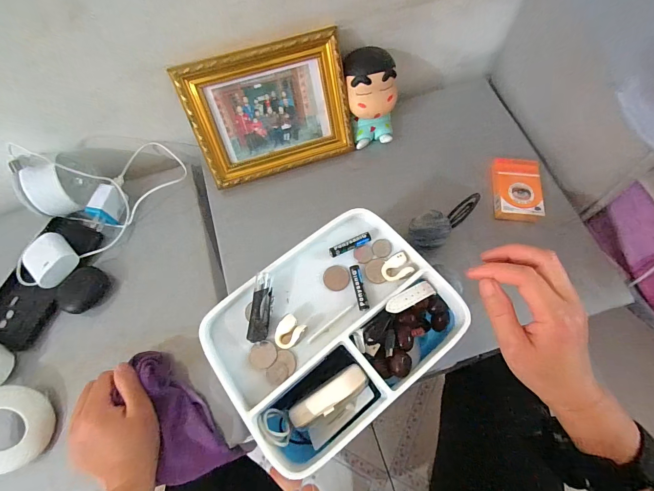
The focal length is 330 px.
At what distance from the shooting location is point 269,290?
0.298 meters

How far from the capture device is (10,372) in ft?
1.262

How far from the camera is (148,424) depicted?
0.333 m

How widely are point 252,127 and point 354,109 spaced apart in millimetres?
140

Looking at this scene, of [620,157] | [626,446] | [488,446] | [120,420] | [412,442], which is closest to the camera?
[626,446]

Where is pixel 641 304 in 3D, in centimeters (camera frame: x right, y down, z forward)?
(43.3, 8.1, 45.3)

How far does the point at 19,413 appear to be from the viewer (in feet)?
1.171

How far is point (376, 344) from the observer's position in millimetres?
291

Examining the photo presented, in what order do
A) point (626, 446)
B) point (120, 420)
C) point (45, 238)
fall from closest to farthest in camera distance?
point (626, 446) < point (120, 420) < point (45, 238)

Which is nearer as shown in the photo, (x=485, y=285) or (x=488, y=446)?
(x=485, y=285)

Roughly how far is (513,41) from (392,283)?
1.405 ft

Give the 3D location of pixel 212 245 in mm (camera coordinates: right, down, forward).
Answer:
(-155, 0, 445)

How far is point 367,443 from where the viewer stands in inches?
28.72

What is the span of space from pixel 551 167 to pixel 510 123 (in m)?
0.096

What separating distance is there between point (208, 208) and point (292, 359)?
271mm

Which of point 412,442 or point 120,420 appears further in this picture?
point 412,442

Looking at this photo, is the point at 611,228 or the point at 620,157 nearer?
the point at 620,157

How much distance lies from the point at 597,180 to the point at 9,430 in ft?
2.435

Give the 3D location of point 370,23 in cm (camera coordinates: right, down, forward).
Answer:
(5.5, -28.2, 41.8)

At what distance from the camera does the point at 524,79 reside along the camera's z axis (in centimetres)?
47.7

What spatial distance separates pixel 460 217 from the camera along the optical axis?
1.462 ft

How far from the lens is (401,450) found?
2.383ft

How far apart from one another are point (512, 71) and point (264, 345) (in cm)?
52.5
